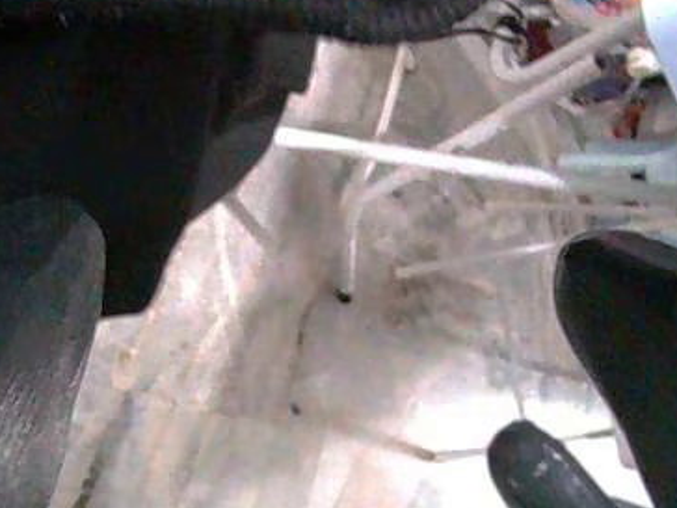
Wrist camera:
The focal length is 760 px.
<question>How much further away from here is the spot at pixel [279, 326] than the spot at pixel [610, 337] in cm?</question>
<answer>102.4 cm.</answer>
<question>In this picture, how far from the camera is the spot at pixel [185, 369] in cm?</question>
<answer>97.8 cm.</answer>
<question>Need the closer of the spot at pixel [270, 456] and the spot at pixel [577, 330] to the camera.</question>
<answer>The spot at pixel [577, 330].</answer>
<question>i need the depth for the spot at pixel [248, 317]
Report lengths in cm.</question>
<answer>106.8 cm.</answer>
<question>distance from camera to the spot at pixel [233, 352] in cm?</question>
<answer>104.5 cm.</answer>
